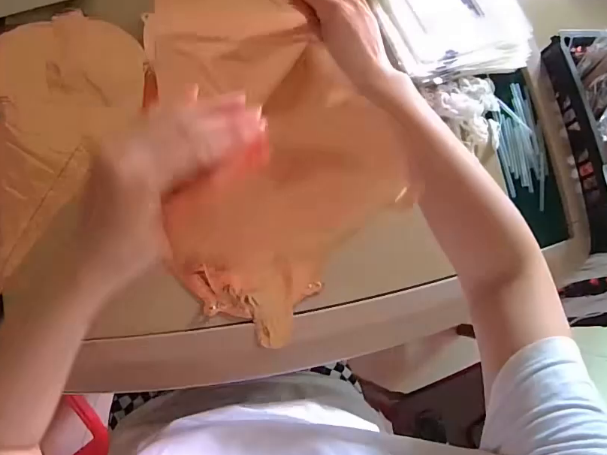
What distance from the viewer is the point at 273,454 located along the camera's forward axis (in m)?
0.35

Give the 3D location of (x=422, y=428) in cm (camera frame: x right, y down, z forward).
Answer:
(23.6, 39.0, 81.2)

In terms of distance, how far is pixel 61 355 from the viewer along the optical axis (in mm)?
282

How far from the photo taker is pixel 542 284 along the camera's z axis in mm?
340

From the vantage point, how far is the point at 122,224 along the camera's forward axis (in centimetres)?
22.7

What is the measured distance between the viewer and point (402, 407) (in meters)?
0.85

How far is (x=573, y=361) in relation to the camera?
27.2 centimetres

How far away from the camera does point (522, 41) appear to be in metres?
0.58

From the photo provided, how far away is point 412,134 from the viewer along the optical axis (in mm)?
384

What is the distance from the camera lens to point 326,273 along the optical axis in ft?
1.54
